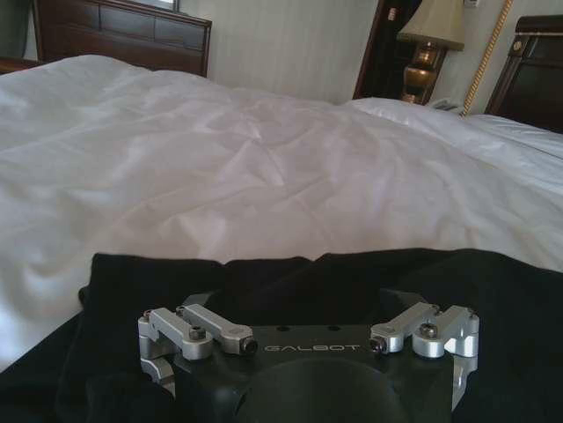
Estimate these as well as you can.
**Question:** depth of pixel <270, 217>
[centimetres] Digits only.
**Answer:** 36.0

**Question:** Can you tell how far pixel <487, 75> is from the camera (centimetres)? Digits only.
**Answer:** 212.6

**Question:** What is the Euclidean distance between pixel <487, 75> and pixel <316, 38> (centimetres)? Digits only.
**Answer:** 171.2

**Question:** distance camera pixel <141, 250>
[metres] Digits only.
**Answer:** 0.264

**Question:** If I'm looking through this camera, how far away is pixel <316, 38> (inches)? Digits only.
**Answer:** 129.6

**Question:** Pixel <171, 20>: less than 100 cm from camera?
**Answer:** nope

